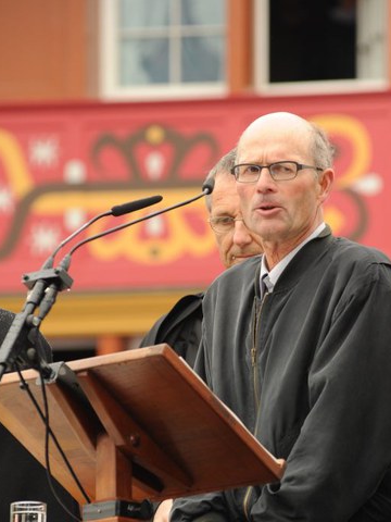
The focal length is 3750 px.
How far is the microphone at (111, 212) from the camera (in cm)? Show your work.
Opposite edges: (41, 267), (161, 195)
Real span parallel to the image plane ≈ 38.5 cm
Span in pixels = √((161 − 41)² + (267 − 195)²) = 140 px
Depth = focal length × real span / span in pixels = 3750 × 38.5 / 140 = 1031.2 cm
